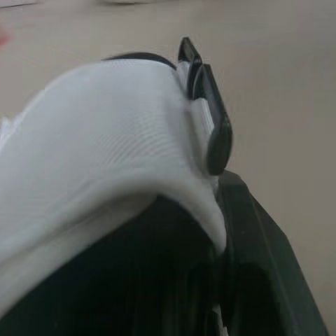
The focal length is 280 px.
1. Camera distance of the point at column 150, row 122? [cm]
~6.2cm
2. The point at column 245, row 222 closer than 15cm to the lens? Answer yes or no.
yes
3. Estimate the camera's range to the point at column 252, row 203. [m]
~0.066m
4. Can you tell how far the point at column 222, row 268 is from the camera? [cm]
~5.9cm
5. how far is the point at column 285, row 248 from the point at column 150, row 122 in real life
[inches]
~1.6in
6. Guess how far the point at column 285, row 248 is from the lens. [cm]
~5.8cm
